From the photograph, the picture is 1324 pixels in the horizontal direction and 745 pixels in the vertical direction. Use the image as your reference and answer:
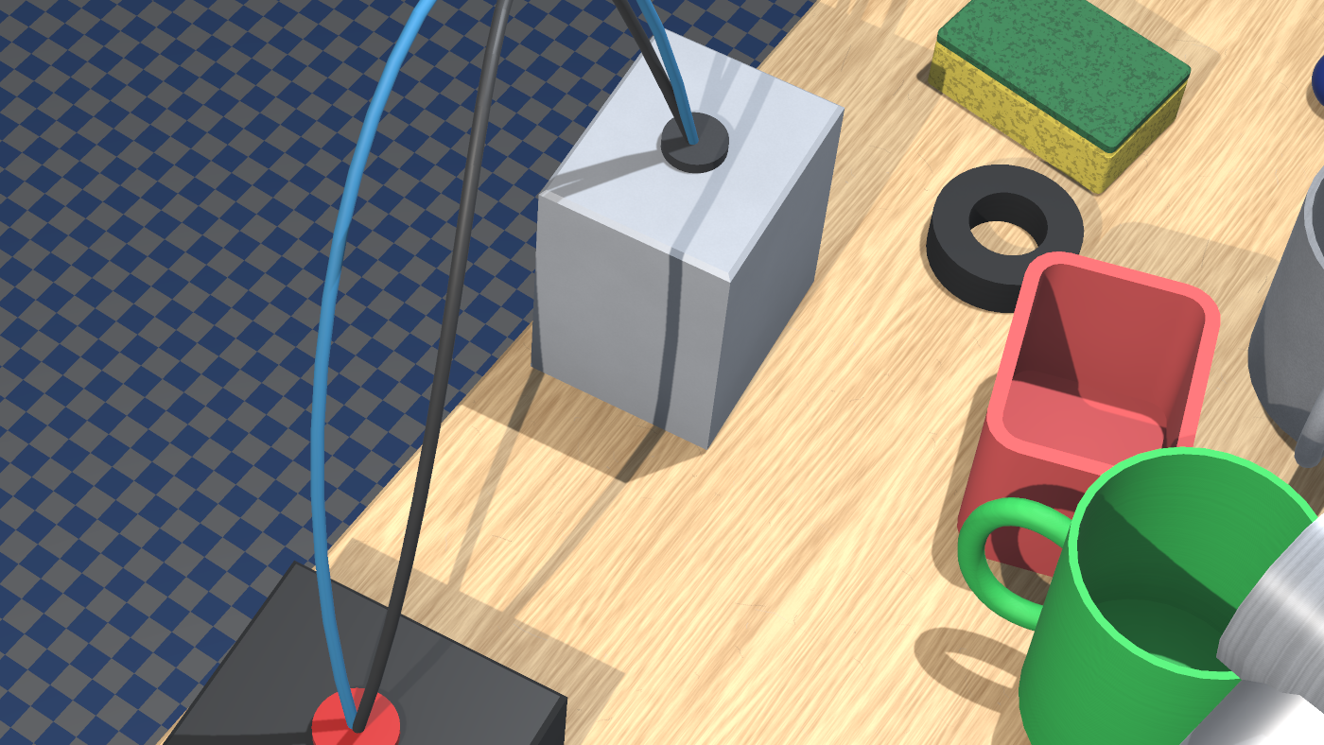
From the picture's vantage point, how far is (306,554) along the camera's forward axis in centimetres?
203.8

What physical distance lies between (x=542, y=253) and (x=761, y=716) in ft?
0.61

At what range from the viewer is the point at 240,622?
2.00 metres

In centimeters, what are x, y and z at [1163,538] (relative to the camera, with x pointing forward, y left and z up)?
(106.0, -18.2, -6.0)

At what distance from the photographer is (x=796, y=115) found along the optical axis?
1080mm

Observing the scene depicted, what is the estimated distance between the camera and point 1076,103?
1.20 metres

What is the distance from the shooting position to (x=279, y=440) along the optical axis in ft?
6.86

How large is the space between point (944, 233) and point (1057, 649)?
0.722ft

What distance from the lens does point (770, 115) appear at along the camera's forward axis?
1.08m

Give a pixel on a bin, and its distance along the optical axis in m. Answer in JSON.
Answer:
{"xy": [1087, 389], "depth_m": 1.151}

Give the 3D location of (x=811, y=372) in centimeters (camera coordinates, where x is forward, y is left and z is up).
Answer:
(115.1, -5.9, 0.0)

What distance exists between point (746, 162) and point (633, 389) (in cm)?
10.7

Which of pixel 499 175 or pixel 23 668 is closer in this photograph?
pixel 23 668

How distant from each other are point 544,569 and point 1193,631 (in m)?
0.24

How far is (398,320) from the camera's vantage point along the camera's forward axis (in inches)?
84.94

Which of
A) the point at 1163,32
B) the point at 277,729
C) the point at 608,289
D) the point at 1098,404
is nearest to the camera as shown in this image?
the point at 277,729

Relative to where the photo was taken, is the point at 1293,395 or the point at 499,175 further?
the point at 499,175

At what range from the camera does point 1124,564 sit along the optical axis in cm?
107.4
